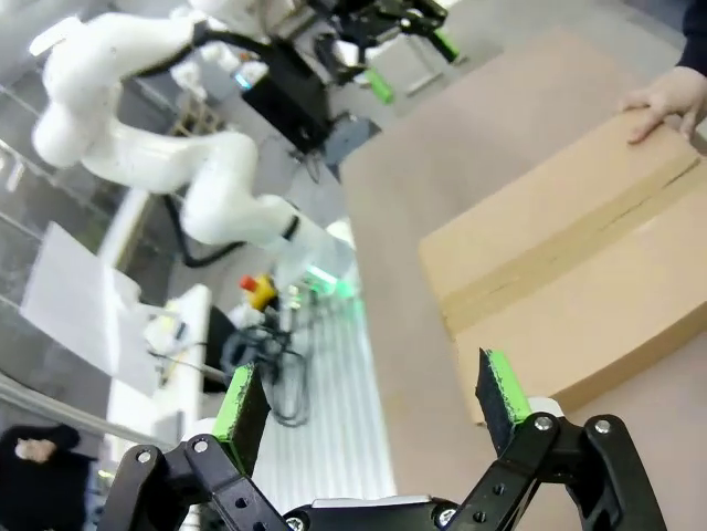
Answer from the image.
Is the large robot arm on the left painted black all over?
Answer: No, the robot arm is mostly white.
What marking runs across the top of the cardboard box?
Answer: A taped seam
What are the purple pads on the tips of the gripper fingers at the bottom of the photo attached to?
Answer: The pads are green and black rather than purple, and they are attached to the black gripper fingers.
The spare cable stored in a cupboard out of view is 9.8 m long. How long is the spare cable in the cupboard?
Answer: 9.8 m
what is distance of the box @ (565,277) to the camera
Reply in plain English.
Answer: I'd estimate 35.3cm.
